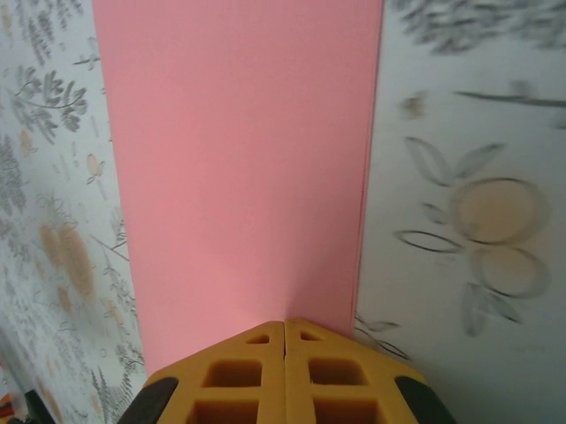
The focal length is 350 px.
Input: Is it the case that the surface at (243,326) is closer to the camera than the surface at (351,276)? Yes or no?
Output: no
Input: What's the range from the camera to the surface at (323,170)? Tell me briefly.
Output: The camera is separated from the surface at (323,170) by 74 millimetres.
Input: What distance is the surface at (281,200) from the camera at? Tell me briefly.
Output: The z-distance from the camera to the surface at (281,200) is 84 millimetres.
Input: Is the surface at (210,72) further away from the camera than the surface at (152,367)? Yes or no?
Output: no
